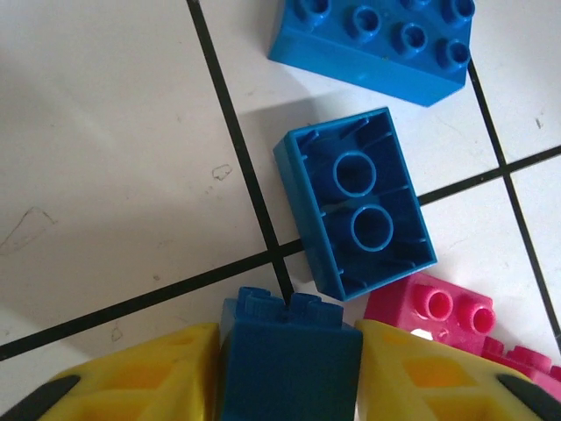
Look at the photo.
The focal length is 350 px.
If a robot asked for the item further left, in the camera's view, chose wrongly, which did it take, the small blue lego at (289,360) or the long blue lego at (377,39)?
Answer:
the long blue lego
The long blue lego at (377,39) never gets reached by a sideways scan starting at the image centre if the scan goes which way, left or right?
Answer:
left
